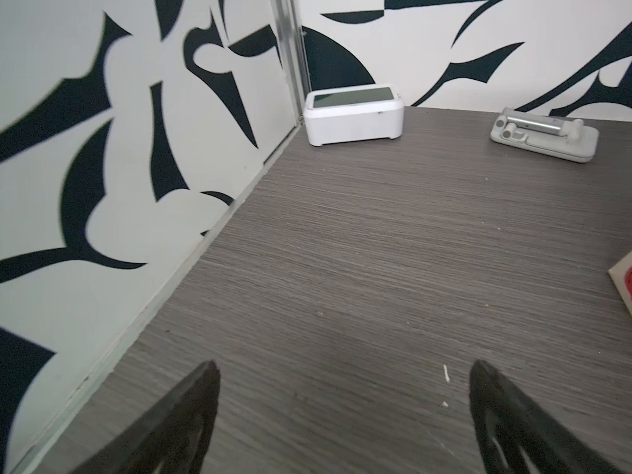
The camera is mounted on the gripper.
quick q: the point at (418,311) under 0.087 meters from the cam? No
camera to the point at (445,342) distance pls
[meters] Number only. 0.192
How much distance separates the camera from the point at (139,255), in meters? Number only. 0.311
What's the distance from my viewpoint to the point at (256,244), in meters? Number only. 0.289
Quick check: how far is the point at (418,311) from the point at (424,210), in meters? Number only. 0.113
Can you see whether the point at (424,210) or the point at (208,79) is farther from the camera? point at (208,79)
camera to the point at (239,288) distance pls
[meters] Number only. 0.258
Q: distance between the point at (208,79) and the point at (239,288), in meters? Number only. 0.255
